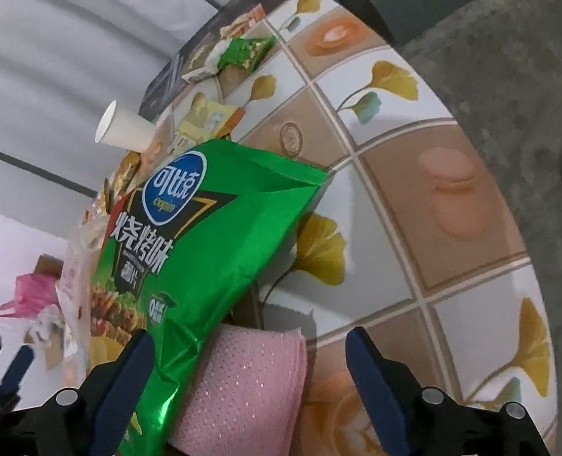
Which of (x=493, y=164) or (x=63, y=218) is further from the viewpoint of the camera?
(x=63, y=218)

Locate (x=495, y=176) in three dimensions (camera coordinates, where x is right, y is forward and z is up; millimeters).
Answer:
(476, 574, 125)

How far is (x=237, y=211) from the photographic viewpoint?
19.0cm

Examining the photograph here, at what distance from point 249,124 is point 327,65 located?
10.3 centimetres

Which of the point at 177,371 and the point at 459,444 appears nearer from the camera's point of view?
the point at 459,444

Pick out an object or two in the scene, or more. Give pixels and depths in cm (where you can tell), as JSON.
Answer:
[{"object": "pink cloth", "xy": [244, 409]}, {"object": "green chip bag", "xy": [204, 247], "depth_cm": 18.2}]

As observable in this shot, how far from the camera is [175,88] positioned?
0.730m

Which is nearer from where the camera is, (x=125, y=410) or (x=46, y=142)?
(x=125, y=410)

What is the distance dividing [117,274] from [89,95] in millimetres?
1119

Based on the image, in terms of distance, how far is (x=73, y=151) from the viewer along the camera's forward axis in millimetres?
1113

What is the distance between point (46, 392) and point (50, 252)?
71.1 cm

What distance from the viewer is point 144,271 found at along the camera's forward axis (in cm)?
19.7

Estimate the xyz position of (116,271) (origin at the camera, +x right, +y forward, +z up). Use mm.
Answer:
(-125, 216, -32)

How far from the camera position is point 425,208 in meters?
0.179

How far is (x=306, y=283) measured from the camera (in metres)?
0.208

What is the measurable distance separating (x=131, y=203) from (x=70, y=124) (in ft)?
3.742

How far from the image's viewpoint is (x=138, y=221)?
0.225m

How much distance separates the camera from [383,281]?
0.583 feet
